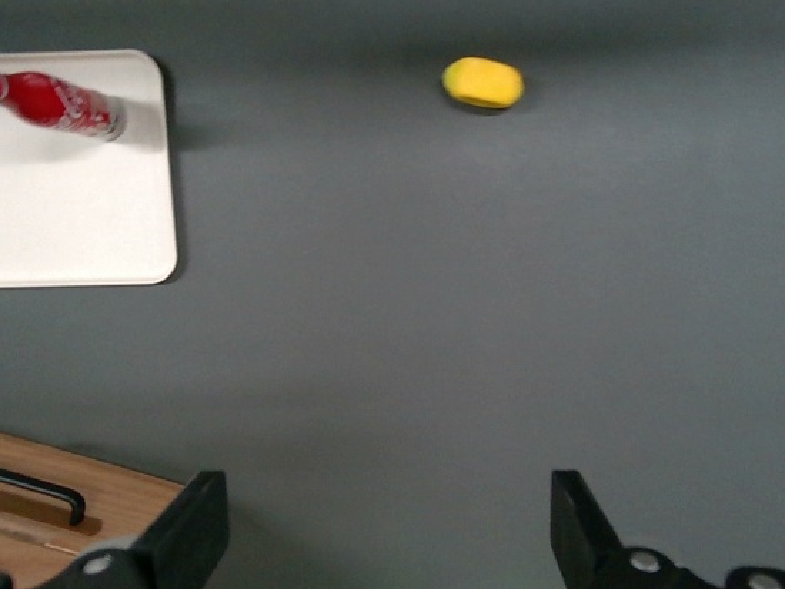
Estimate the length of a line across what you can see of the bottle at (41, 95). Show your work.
Real span: about 4.6 cm
Endpoints: (33, 123), (48, 76)
Span in the image = sqrt((48 - 33)^2 + (123 - 76)^2) = 49 px
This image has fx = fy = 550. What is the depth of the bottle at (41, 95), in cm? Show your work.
Depth = focal length * real span / span in the image = 550 * 4.6 / 49 = 51.6 cm
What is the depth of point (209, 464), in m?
0.691
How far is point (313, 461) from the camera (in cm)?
68.9
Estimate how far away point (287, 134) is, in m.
0.631
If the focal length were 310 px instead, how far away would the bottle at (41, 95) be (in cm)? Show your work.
Depth = focal length * real span / span in the image = 310 * 4.6 / 49 = 29.1 cm
